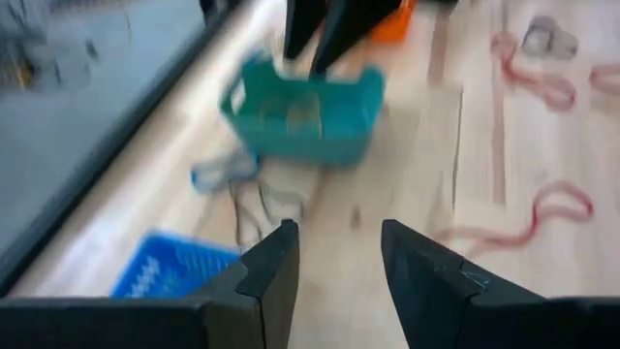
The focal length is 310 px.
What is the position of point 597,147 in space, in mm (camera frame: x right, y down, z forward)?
(279, -29, 305)

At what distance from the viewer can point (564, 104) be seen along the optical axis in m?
0.340

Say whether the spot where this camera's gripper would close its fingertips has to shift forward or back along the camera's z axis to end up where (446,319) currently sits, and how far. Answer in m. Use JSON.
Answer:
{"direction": "back", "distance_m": 0.045}

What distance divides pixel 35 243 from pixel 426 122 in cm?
40.7

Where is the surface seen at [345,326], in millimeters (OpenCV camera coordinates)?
(25, 113, 237)

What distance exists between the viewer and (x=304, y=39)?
0.915 feet

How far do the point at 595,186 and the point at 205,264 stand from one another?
34.4 cm

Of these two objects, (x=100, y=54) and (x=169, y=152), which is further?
(x=100, y=54)

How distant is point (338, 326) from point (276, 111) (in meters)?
0.242

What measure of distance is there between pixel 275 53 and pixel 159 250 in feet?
1.035

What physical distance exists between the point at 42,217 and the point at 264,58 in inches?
10.78

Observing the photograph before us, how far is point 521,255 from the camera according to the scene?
0.833ft

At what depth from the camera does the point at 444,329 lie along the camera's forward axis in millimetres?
66

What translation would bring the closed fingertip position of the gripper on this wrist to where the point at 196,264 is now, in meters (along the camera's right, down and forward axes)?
(-0.099, 0.047, 0.130)

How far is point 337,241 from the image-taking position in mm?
276

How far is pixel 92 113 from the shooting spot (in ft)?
5.636

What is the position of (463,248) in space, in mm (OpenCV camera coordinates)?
(126, 60, 262)

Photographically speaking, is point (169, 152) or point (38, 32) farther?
point (38, 32)

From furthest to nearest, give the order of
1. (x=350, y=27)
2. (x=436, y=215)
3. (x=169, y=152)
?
(x=169, y=152) > (x=436, y=215) > (x=350, y=27)

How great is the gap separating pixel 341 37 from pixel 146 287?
0.780 ft

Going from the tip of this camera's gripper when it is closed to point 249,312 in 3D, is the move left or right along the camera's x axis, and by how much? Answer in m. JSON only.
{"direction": "left", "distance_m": 0.021}

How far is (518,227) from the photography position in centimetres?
26.7

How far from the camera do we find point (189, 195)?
1.049ft

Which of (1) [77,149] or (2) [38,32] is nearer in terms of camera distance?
(1) [77,149]

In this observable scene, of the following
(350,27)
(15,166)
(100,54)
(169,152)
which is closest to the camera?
(350,27)

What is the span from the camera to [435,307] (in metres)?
0.069

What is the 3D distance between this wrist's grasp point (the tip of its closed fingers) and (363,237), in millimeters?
174
